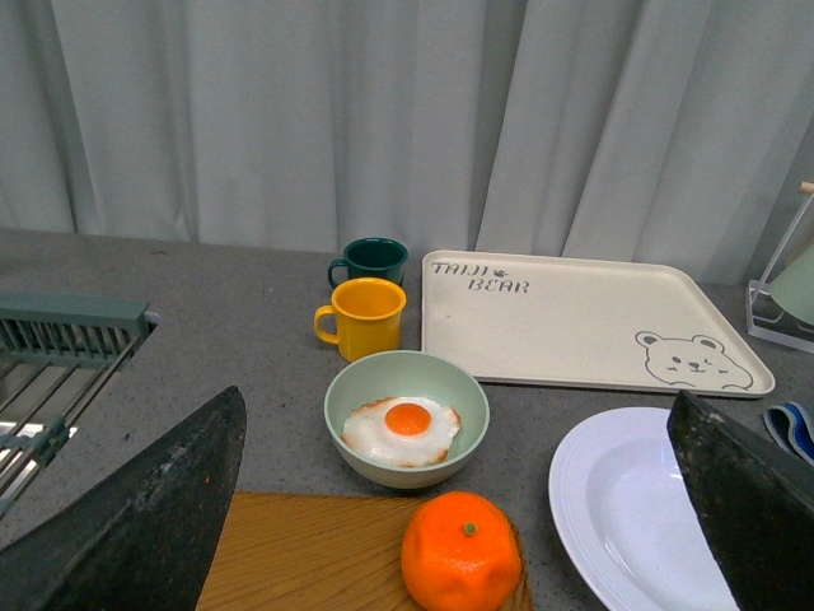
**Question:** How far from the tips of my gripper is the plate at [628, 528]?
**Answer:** My estimate: 355 mm.

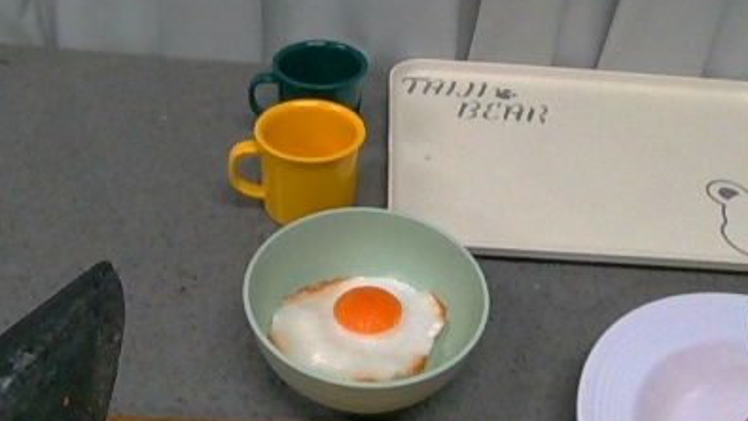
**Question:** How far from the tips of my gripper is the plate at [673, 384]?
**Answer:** My estimate: 373 mm.

